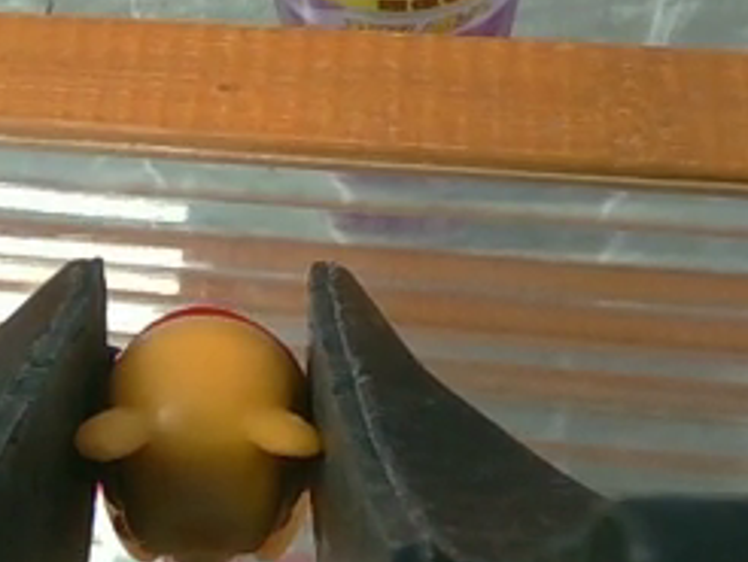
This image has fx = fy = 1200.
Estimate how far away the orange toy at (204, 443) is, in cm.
12.4
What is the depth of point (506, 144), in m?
0.169
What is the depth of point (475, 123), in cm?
17.0
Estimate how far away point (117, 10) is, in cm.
50.5
